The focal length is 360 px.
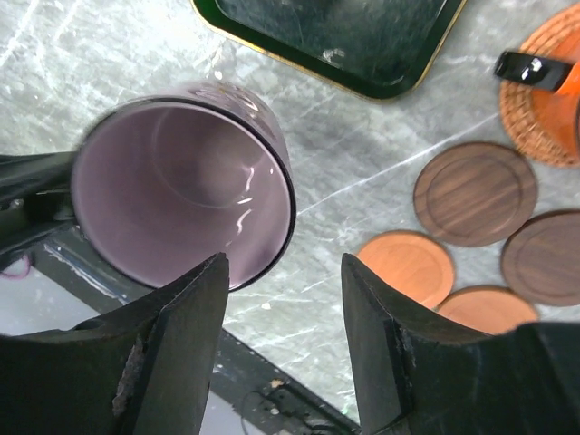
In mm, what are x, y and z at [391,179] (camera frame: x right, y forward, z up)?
(80, 299, 30)

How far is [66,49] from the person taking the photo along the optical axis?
32.7 centimetres

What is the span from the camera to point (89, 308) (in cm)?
48.9

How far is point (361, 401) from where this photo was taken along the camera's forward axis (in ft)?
0.33

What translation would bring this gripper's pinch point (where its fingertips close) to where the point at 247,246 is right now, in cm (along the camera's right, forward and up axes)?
(-1.9, 2.5, 0.4)

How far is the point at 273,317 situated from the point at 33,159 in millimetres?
298

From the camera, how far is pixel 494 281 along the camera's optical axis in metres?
0.31

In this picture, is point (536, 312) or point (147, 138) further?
point (536, 312)

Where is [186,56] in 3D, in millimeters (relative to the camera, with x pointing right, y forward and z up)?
(-93, 299, 134)

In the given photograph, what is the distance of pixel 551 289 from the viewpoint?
29.7 cm

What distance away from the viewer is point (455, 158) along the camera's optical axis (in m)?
0.27

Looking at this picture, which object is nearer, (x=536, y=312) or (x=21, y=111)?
(x=536, y=312)

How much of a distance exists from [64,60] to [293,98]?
22.5cm

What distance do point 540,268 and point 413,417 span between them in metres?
0.29

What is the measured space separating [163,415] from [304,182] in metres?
0.26

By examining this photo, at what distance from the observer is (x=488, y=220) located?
0.935 ft

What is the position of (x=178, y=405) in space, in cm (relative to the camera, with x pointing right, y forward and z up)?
(-3.0, 8.9, -4.8)

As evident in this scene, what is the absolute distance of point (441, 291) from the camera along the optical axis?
1.065 feet

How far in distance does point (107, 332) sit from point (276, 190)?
10.9cm

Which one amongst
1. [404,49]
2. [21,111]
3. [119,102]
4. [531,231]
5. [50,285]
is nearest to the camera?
[404,49]

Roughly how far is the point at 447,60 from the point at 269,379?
15.84 inches

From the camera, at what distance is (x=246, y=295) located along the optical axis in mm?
402

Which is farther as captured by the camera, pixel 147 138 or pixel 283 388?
pixel 283 388

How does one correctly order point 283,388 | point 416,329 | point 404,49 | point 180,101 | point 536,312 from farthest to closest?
point 283,388
point 536,312
point 404,49
point 180,101
point 416,329

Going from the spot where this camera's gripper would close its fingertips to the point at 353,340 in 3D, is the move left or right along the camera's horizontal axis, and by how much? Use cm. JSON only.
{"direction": "right", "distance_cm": 2.3}

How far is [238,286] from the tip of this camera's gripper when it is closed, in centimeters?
2.8

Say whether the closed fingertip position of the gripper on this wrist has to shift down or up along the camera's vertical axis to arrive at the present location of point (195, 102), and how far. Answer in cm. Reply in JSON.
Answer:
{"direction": "up", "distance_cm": 5.8}
